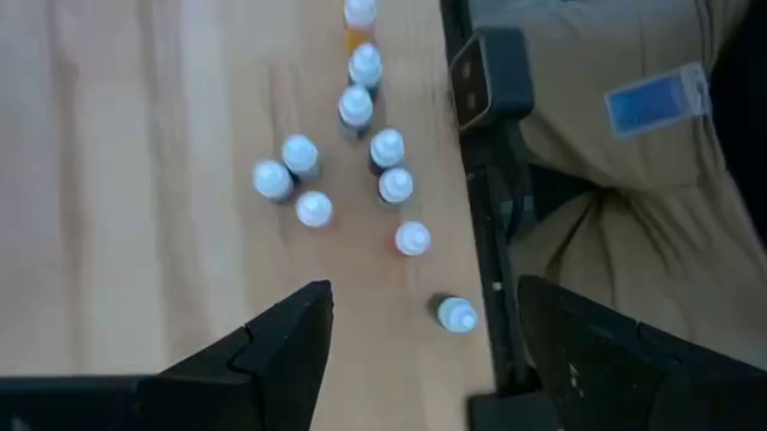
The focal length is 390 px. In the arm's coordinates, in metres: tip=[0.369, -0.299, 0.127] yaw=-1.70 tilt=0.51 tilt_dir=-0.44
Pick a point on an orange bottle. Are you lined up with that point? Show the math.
Orange bottle: pixel (355, 29)
Spot straight below the gripper: (369, 280)
Error right in the image ≈ -0.012 m
Error up in the image ≈ 0.142 m
Image right, in the arm's axes = (cos(yaw), sin(yaw)) = (cos(-1.70), sin(-1.70)) = (-0.129, -0.992)
Image up, in the arm's axes = (-sin(yaw), cos(yaw)) = (0.992, -0.129)
Move = error right × image right + error up × image up = -0.012 × (-0.129, -0.992) + 0.142 × (0.992, -0.129) = (0.142, -0.006) m
Target = tip + move = (0.369, -0.299) + (0.142, -0.006) = (0.511, -0.305) m
Distance to move = √(0.142² + (-0.006)²) = 0.142 m
Lined up (within 0.02 m)? 0.142 ≥ 0.02, so no
